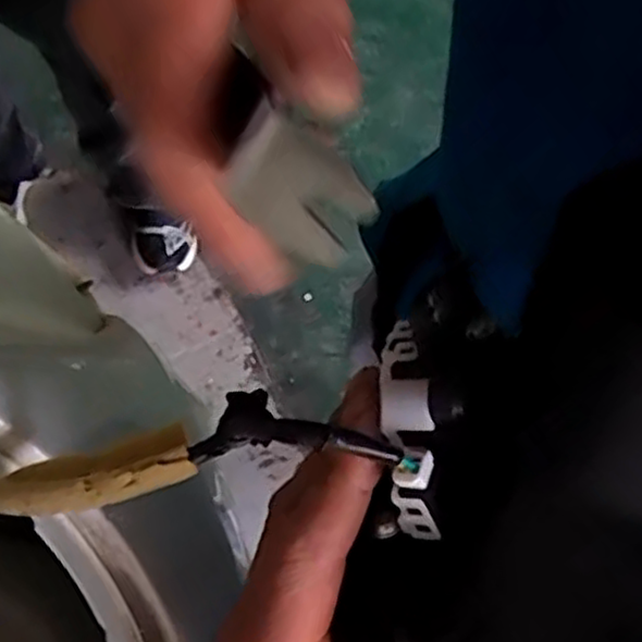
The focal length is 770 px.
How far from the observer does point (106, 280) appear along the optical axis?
1346 mm

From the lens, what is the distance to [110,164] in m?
1.301

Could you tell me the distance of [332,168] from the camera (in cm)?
15.0

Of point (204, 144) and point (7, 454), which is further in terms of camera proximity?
point (7, 454)

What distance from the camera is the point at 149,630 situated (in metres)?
0.253

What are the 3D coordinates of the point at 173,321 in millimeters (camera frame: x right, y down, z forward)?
(-254, 1, 1319)

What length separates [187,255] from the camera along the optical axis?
4.365 feet

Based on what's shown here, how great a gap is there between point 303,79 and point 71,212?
4.498ft

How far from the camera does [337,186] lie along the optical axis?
14.8 cm

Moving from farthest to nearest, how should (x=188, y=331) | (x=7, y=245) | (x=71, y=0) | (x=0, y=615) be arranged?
(x=188, y=331) > (x=71, y=0) > (x=7, y=245) > (x=0, y=615)

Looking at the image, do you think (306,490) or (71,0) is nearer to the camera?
(306,490)

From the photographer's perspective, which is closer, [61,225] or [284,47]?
[284,47]

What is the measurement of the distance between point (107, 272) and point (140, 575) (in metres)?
1.152

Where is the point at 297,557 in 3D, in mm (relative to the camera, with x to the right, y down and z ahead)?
(-6, 65, 210)

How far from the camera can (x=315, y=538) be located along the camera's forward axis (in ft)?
0.689

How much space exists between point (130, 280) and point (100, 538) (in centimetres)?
113.3

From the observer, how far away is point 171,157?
0.177m

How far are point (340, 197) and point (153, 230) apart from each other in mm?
1246

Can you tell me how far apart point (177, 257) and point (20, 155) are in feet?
1.140

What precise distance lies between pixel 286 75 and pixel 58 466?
0.458 feet

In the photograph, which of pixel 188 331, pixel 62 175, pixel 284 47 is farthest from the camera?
pixel 62 175

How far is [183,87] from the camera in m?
0.175

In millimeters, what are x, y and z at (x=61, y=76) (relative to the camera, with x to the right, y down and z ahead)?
(-347, -326, 1034)
